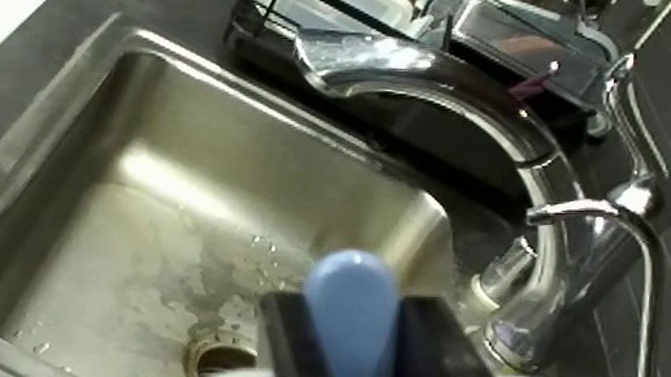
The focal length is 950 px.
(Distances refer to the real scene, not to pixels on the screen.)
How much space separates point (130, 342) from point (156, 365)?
1.18 inches

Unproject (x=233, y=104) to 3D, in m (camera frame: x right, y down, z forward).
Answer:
(-0.103, -0.084, 0.961)

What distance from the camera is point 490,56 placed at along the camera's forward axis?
0.899 m

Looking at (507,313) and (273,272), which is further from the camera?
(273,272)

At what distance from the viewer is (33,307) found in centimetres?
73.9

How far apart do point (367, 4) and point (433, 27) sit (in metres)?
0.063

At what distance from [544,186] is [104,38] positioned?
0.439 metres

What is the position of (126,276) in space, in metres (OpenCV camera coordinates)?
(-0.189, 0.079, 0.847)

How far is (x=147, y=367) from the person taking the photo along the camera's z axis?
76.7cm

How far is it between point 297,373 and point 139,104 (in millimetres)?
840

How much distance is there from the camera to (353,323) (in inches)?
6.33

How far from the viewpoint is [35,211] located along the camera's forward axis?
74.7 centimetres

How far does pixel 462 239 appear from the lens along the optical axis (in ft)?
3.104

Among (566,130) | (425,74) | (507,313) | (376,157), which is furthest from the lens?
(376,157)

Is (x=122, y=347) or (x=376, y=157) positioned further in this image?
(x=376, y=157)

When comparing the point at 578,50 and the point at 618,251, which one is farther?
the point at 578,50

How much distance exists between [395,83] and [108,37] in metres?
0.360

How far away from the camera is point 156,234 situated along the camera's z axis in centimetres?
92.1

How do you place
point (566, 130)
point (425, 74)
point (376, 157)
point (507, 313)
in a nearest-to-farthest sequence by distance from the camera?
1. point (425, 74)
2. point (507, 313)
3. point (566, 130)
4. point (376, 157)

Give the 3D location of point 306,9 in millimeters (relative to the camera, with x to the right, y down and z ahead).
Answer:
(-30, -170, 934)

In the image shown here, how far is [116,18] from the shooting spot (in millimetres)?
945

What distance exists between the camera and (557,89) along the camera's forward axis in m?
0.895

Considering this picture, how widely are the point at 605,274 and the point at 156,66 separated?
18.25 inches
